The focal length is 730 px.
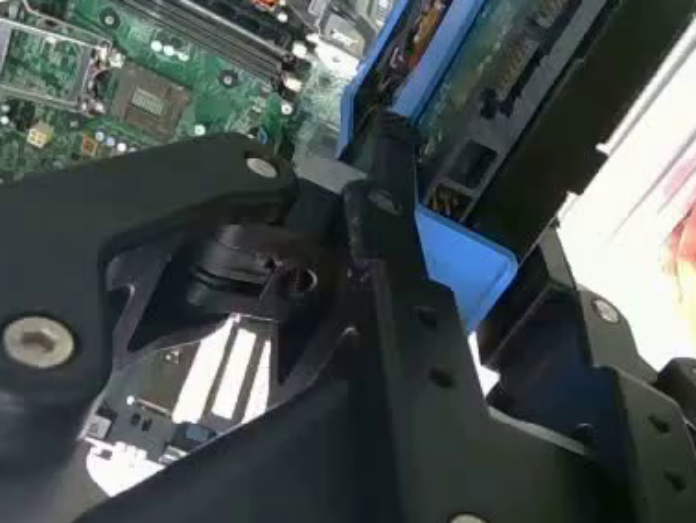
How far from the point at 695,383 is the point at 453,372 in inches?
2.02

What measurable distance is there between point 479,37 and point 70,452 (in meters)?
0.095

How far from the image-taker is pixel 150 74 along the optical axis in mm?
445

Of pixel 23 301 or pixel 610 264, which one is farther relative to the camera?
pixel 610 264

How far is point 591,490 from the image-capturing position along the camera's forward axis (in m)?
0.083

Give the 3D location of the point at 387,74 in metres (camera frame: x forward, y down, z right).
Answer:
(0.173, -0.045, 0.010)

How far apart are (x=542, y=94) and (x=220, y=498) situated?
78mm

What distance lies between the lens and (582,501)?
0.081 metres

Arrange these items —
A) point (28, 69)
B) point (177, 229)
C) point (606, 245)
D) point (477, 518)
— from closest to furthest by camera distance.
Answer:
point (477, 518) < point (177, 229) < point (28, 69) < point (606, 245)

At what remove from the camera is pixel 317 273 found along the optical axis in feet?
0.367

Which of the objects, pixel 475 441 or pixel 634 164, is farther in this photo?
pixel 634 164

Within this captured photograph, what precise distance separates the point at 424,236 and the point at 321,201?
0.018m

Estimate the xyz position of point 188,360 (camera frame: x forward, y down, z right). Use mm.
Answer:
(497, 65, -105)

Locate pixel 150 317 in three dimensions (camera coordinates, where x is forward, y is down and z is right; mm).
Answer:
(106, 8, -28)

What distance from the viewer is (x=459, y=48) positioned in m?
0.135

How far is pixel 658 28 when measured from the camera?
0.338ft

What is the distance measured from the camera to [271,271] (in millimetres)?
111

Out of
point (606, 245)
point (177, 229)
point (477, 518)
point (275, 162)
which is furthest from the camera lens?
point (606, 245)

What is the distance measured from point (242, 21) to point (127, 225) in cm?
35.0

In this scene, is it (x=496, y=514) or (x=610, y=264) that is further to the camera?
(x=610, y=264)

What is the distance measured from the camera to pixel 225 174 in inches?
4.15

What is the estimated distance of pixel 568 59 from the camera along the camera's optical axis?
0.109m

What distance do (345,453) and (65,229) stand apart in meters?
0.039
